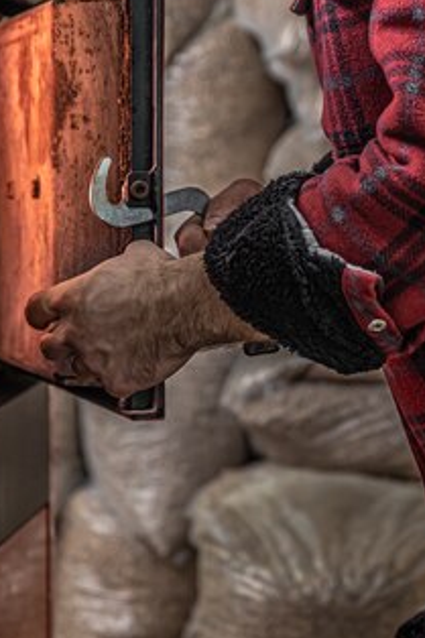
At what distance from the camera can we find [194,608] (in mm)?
2578

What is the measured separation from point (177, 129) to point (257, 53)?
17 centimetres

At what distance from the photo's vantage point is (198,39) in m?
2.48

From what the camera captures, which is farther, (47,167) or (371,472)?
(371,472)

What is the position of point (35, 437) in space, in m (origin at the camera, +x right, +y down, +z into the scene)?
(-0.20, 0.13, 1.79)

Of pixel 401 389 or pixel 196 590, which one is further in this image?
pixel 196 590

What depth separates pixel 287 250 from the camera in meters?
1.09

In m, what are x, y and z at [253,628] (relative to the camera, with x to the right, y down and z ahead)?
(0.06, 0.47, 2.39)

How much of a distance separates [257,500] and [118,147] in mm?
1273

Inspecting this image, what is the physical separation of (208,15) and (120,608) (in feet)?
3.16

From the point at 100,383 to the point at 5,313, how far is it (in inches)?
12.1

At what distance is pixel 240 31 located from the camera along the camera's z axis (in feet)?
8.09

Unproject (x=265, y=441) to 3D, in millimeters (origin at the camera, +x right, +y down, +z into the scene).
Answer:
(84, 195, 2511)

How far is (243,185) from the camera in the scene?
1454mm

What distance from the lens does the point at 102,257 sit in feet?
4.24

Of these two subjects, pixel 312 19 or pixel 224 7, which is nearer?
pixel 312 19

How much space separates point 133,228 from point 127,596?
1.39 metres

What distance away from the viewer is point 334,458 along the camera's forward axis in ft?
8.12

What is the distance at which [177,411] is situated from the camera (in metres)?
2.52

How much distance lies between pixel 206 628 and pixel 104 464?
321 millimetres

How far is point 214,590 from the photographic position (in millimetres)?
2437
